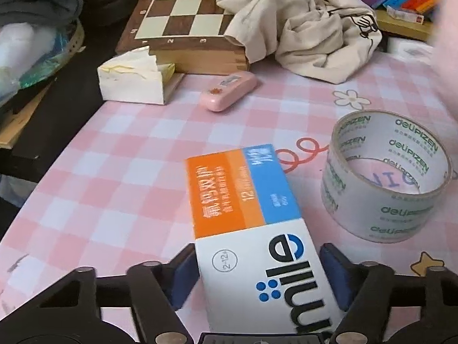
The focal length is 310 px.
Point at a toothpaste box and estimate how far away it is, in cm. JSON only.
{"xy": [262, 275], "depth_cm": 12.0}
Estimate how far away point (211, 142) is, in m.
0.244
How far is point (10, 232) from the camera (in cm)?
17.3
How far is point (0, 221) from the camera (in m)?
0.231
